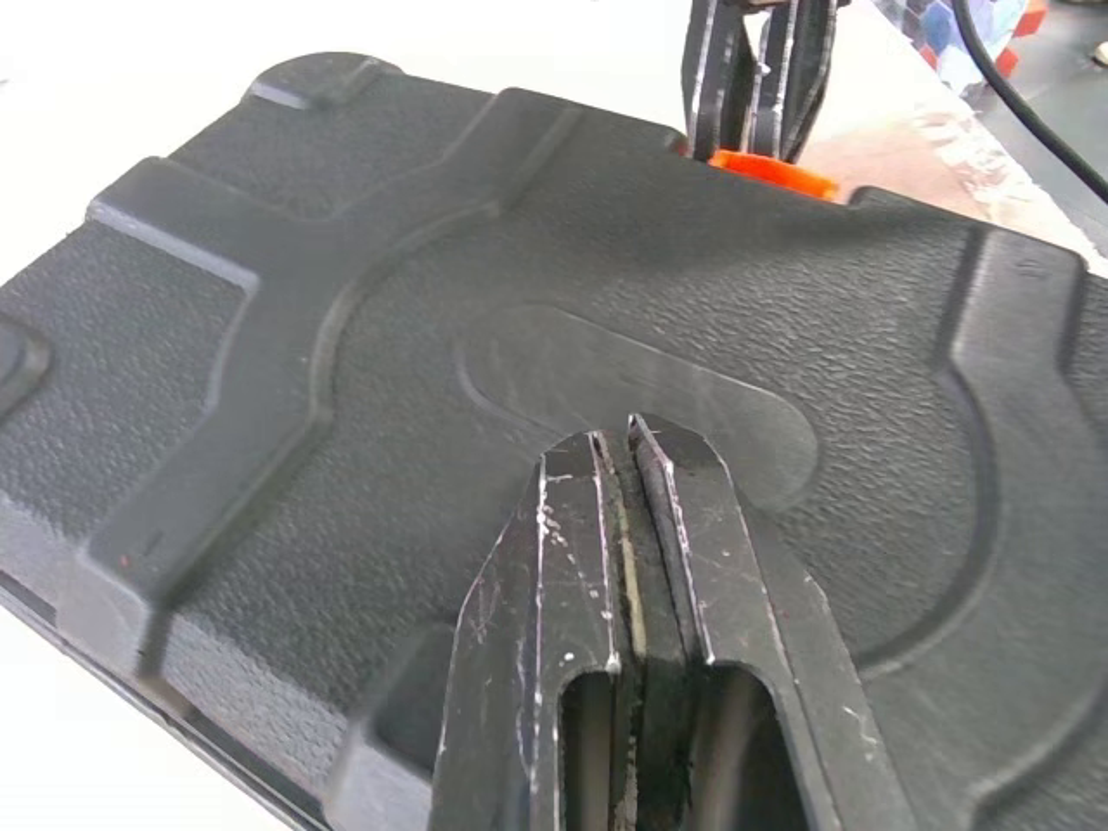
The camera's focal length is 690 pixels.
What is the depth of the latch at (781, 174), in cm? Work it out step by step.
Real size ≈ 2.8 cm
Opposite edges: (715, 154), (839, 192)
Size in the image = √((839 - 715)² + (192 - 154)²) = 130 px
Distance = focal length · real size / size in the image = 690 · 2.8 / 130 = 14.9 cm
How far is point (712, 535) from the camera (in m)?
0.07
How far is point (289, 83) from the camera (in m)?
0.18
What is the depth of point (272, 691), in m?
0.10
